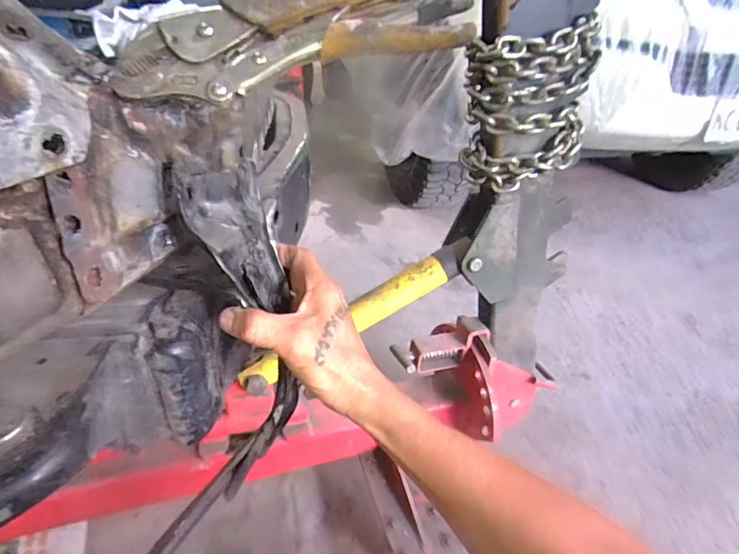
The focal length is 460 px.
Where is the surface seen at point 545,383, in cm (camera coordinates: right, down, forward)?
(37.8, 22.9, 98.8)

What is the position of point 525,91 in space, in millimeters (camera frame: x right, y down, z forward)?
(226, -267, 673)

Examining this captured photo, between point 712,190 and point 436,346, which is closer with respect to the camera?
point 436,346

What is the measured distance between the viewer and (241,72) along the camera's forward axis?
269 millimetres

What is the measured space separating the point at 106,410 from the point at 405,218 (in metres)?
1.945

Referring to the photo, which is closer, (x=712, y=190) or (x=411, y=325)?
(x=411, y=325)

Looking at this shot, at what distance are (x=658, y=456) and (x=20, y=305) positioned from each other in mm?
1284

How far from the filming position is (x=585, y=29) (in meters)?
0.666

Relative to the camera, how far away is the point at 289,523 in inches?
34.78

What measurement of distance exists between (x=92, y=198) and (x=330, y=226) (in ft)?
5.610

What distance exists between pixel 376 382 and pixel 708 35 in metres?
1.586

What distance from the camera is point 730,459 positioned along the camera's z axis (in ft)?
3.566

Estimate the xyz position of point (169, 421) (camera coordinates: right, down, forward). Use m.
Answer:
(-0.150, 0.109, 0.344)

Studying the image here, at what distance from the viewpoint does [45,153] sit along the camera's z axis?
236mm

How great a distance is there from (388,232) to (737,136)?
124.2 centimetres

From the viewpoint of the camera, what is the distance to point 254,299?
338 mm

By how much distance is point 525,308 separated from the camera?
35.09 inches

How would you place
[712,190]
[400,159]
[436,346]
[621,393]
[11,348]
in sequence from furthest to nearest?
[712,190] → [400,159] → [621,393] → [436,346] → [11,348]

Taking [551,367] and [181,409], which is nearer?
[181,409]

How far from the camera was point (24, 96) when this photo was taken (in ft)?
0.748

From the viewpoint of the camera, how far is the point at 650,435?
3.727 ft

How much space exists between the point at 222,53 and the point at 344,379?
221mm

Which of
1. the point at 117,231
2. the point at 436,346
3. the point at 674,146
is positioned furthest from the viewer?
the point at 674,146
